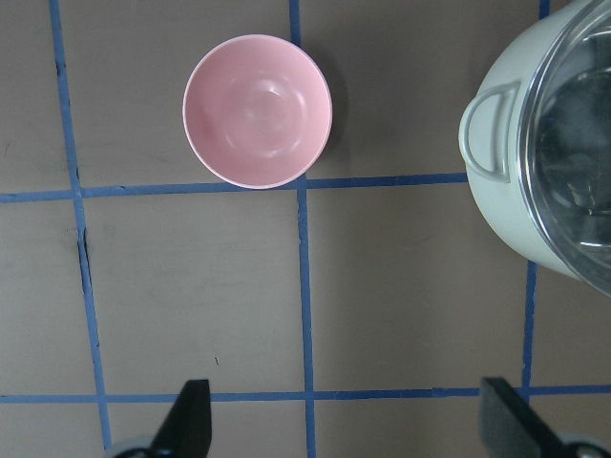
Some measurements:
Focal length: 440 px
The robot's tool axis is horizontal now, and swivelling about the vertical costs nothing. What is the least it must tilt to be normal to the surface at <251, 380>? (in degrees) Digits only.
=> 90
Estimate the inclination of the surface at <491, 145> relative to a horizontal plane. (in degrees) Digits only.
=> 79
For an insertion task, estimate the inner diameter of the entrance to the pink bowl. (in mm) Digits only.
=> 125
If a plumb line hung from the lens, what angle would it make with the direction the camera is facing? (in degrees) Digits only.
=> 10
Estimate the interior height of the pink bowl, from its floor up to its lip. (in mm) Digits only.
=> 48
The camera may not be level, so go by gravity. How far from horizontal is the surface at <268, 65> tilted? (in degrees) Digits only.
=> 58
